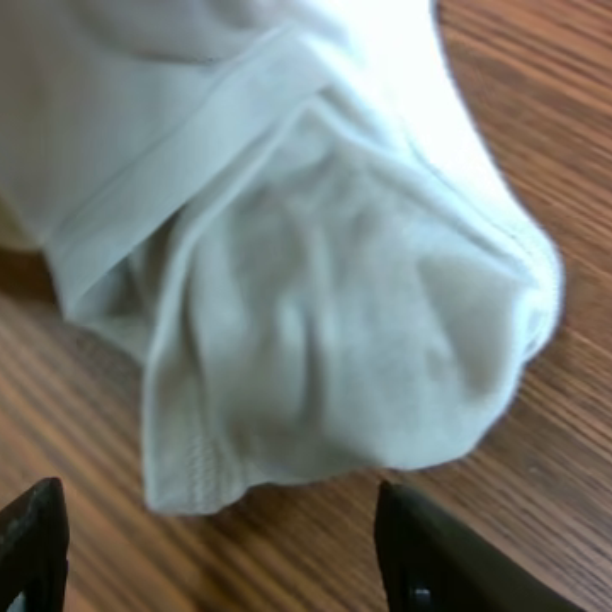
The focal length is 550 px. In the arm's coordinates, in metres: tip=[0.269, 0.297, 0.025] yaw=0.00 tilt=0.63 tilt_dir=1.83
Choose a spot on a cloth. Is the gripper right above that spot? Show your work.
Cloth: pixel (223, 145)
Going straight down, the gripper lands at: (259, 481)
Error right in the picture ≈ -0.006 m
Error up in the picture ≈ 0.075 m
Picture right, in the arm's axes = (cos(yaw), sin(yaw)) = (cos(0.00), sin(0.00)) = (1.000, 0.000)
Picture up, in the arm's axes = (-sin(yaw), cos(yaw)) = (0.000, 1.000)
Move = error right · picture right + error up · picture up = -0.006 · (1.000, 0.000) + 0.075 · (0.000, 1.000) = (-0.006, 0.075) m
Target = tip + move = (0.269, 0.297) + (-0.006, 0.075) = (0.263, 0.372) m
Length of the move = √((-0.006)² + 0.075²) = 0.075 m
Lined up (within 0.02 m)? 0.075 ≥ 0.02, so no
